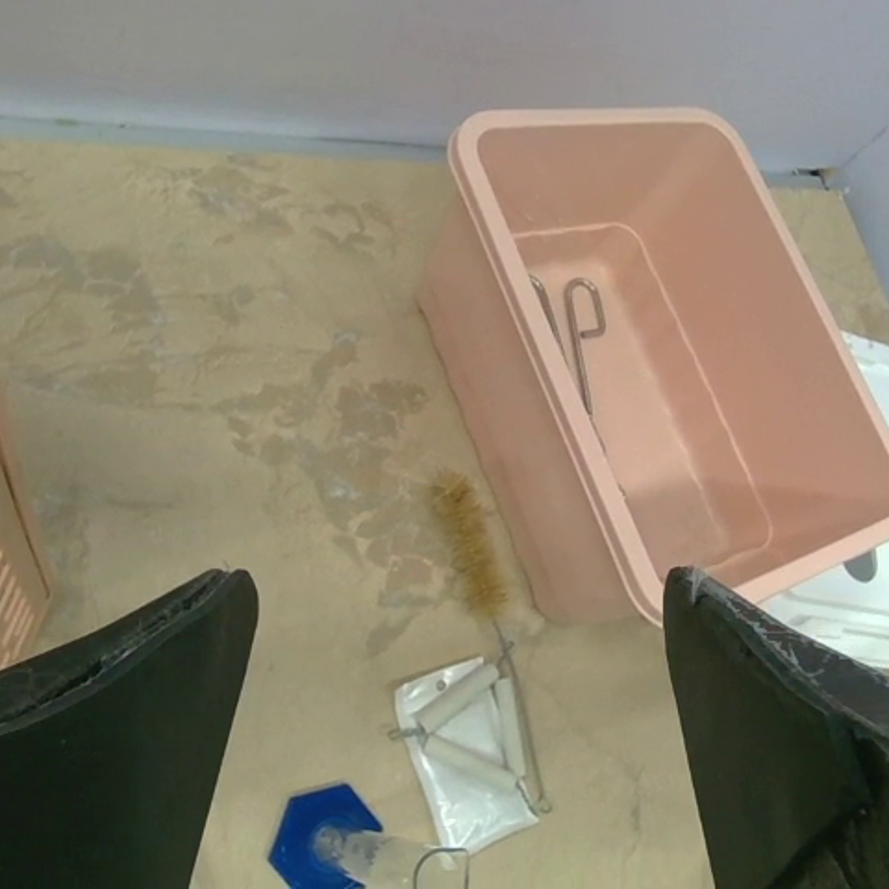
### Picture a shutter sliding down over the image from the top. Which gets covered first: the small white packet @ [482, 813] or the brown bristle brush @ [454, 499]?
The brown bristle brush.

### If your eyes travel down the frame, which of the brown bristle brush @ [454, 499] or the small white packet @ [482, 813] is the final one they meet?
The small white packet.

